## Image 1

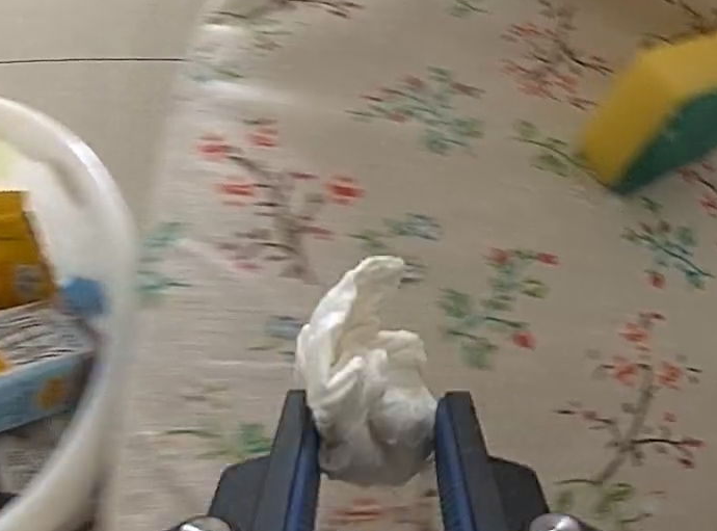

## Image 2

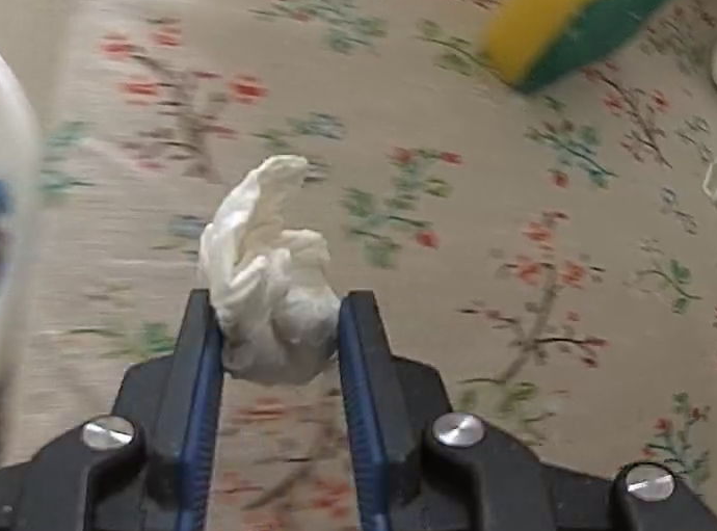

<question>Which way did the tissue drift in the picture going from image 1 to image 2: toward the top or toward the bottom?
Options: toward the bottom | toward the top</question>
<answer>toward the top</answer>
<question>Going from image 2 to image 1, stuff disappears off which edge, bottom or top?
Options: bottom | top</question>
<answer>bottom</answer>
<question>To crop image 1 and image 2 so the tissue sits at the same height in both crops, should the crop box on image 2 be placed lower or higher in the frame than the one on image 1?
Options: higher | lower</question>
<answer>higher</answer>
